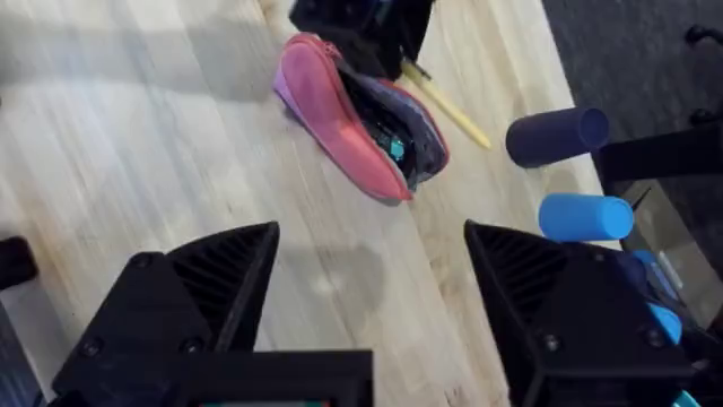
Could you tell me how long the dark blue cylinder at pixel (550,136) is in the real world?
5.1in.
How far is the dark blue cylinder at pixel (550,136) from where the picture was taken?
20.6in.
width of the dark blue cylinder at pixel (550,136)?
2.4in.
